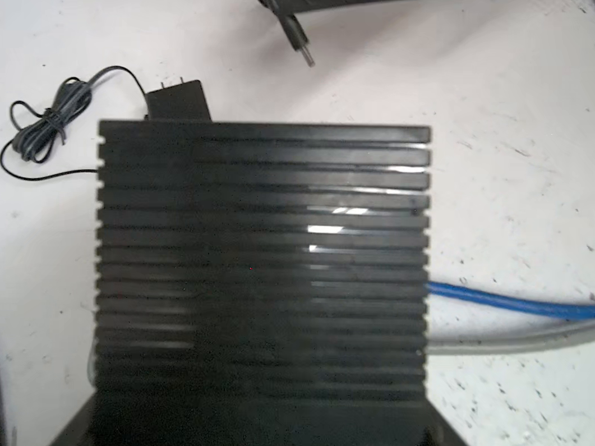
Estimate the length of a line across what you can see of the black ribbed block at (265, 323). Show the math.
Real size ~ 6.2 cm
Opposite edges: (96, 320), (425, 327)
Size in the image = sqrt((425 - 96)**2 + (327 - 320)**2) = 329 px
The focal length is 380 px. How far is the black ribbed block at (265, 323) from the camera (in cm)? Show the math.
Distance = focal length * real size / size in the image = 380 * 6.2 / 329 = 7.2 cm
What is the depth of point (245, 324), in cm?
7.1
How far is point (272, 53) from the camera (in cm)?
27.5
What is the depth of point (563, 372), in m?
0.169
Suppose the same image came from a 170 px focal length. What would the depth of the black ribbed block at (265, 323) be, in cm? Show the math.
Distance = focal length * real size / size in the image = 170 * 6.2 / 329 = 3.2 cm
